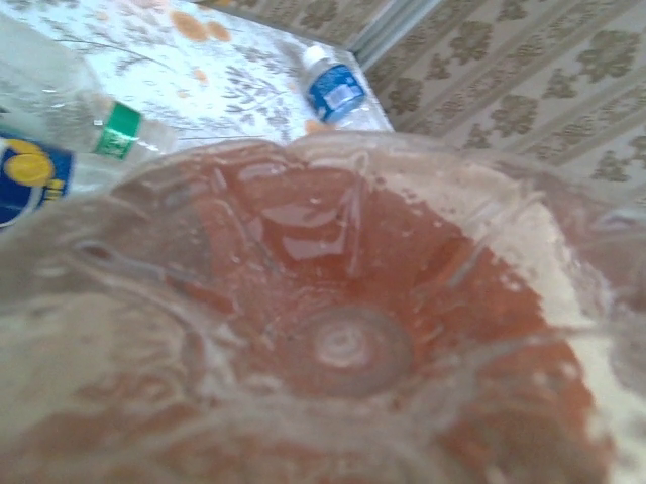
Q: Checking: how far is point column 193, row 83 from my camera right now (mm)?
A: It's 385 mm away.
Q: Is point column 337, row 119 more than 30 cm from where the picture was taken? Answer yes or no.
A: yes
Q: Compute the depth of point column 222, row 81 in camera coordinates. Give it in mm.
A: Point column 222, row 81 sits about 416 mm away.
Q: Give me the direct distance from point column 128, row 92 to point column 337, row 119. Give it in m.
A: roughly 0.265 m
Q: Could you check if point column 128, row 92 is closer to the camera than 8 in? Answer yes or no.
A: no
